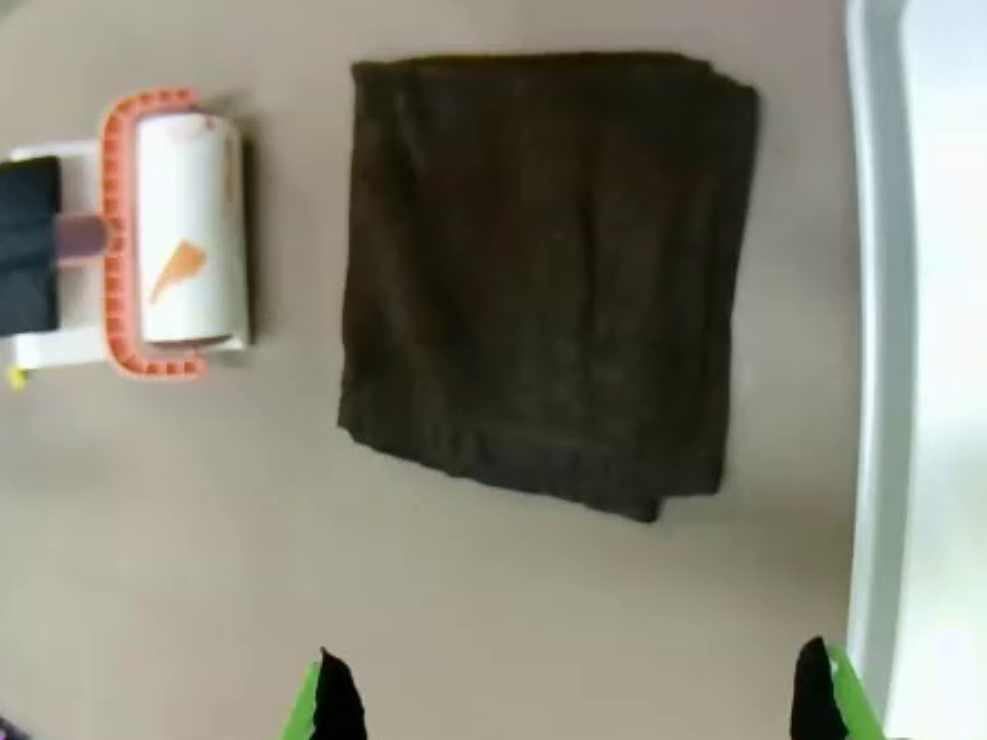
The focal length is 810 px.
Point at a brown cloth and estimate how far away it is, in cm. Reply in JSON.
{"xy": [552, 203], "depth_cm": 29.1}
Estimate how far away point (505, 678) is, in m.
0.345
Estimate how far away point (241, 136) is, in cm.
36.3
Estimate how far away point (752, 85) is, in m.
0.260
